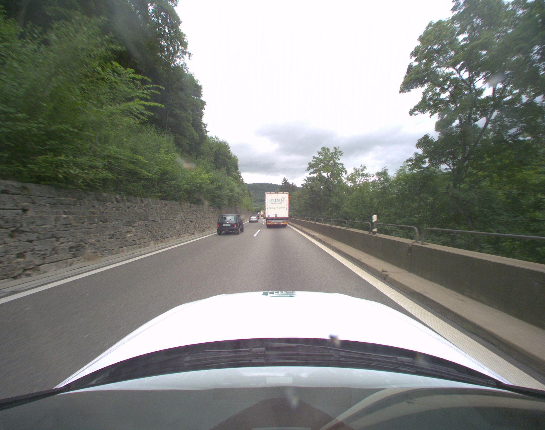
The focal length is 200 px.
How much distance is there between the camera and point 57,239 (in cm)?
588

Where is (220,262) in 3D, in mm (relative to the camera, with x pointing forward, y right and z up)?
(6612, -1799, -1559)

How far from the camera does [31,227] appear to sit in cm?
532

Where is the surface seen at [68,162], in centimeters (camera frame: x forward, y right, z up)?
(647, -661, 161)

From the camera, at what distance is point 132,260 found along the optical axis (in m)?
7.13

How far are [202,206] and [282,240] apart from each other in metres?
10.1

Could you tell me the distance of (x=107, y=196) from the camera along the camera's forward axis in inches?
317

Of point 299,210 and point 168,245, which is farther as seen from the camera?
point 299,210

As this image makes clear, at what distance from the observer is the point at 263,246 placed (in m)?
9.76

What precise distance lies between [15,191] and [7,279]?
219 centimetres

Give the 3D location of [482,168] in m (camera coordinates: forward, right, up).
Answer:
(10.04, 10.13, 2.22)

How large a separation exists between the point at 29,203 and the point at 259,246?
7.52 metres

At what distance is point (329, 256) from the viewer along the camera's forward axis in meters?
7.42

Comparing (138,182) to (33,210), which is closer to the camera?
(33,210)

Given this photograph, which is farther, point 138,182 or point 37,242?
point 138,182

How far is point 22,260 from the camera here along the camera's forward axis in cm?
497

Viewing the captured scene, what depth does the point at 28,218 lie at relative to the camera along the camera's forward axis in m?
5.29

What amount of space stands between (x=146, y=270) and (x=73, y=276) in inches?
65.2

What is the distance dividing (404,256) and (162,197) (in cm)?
1288

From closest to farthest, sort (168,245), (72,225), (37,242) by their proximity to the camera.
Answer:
(37,242) < (72,225) < (168,245)

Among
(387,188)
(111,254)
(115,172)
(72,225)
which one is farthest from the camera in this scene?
(387,188)

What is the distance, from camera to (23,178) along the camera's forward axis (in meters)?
5.56

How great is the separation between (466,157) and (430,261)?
10.5 meters
